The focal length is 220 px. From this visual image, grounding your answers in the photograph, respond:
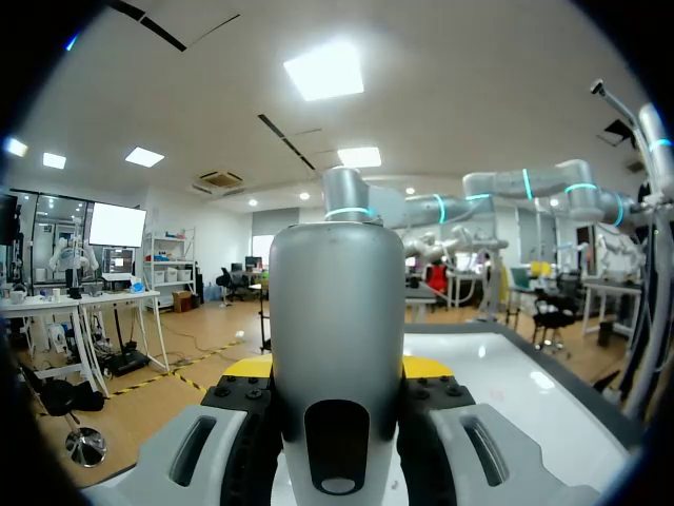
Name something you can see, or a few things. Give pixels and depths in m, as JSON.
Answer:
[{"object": "probe", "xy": [337, 348], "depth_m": 0.070}]

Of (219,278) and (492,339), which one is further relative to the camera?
(219,278)

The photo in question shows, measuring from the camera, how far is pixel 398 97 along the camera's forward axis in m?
1.763

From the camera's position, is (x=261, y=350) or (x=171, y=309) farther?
(x=171, y=309)

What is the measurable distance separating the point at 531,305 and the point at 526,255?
5.890 feet

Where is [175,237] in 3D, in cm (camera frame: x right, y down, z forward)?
(-347.6, -47.9, 368.6)

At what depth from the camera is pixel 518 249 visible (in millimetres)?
4194

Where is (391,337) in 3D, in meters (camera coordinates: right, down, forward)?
(0.018, 0.028, 0.076)

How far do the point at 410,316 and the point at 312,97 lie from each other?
130.78 inches

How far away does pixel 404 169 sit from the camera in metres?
3.574

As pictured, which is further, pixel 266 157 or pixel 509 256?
pixel 509 256

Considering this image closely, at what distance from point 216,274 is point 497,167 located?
6.410m

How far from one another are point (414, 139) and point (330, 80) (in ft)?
5.080

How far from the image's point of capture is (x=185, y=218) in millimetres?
4094

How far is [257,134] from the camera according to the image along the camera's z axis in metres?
2.381

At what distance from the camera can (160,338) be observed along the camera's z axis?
1326 mm

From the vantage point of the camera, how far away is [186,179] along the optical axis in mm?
3349

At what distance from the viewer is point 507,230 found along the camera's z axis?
4.288m
